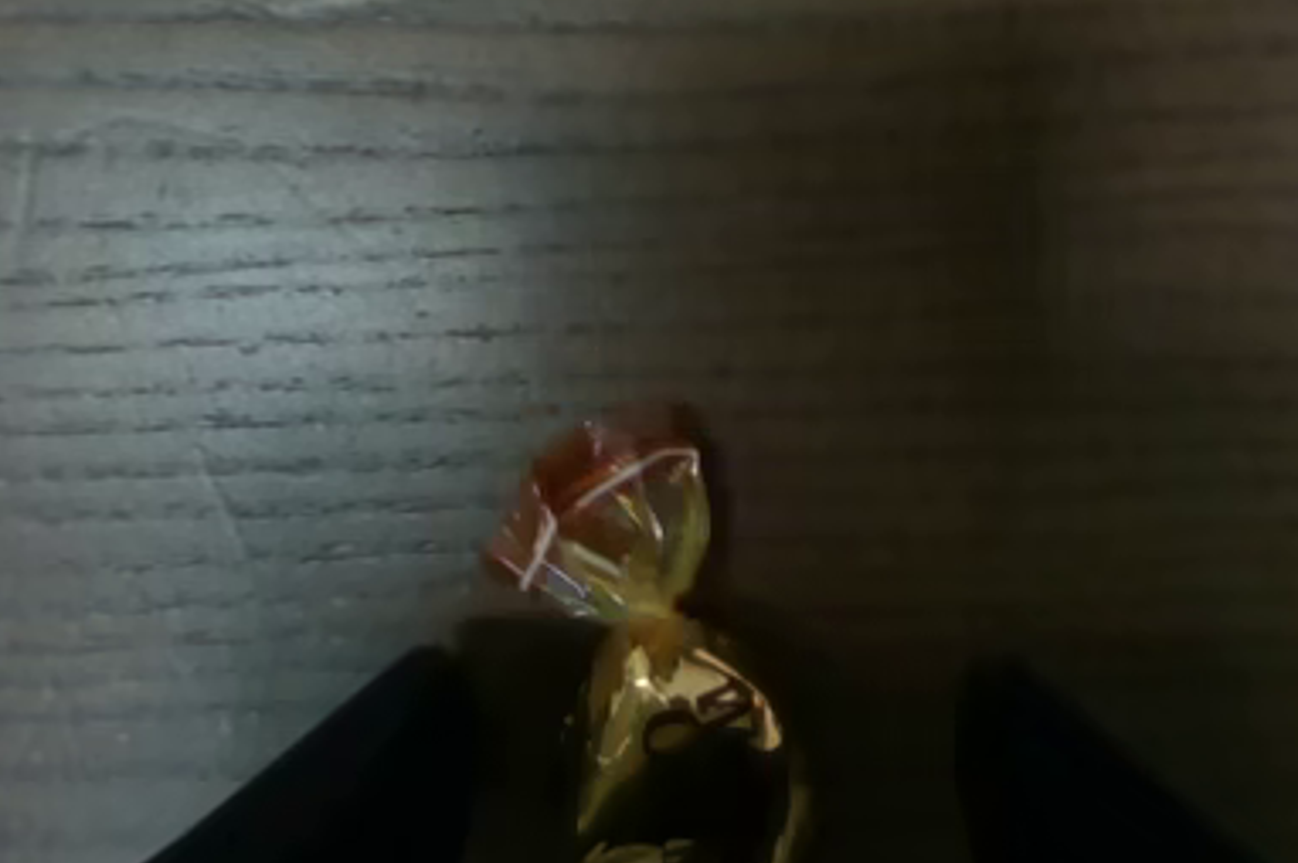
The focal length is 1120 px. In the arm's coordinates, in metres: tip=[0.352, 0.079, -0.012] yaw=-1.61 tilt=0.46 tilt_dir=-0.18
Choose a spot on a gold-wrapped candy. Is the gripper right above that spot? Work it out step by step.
Gold-wrapped candy: at (664, 711)
Spot straight below the gripper: (734, 658)
Gap right in the picture ≈ -0.006 m
Gap up in the picture ≈ 0.000 m
Picture right, in the arm's axes = (cos(yaw), sin(yaw)) = (cos(-1.61), sin(-1.61)) = (-0.039, -0.999)
Picture up, in the arm's axes = (-sin(yaw), cos(yaw)) = (0.999, -0.039)
Move = gap right × picture right + gap up × picture up = -0.006 × (-0.039, -0.999) + 0.000 × (0.999, -0.039) = (0.000, 0.006) m
New position = tip + move = (0.352, 0.079) + (0.000, 0.006) = (0.352, 0.085) m
Length of the move = √(0.000² + 0.006²) = 0.006 m
Lined up (within 0.02 m)? 0.006 < 0.02, so yes
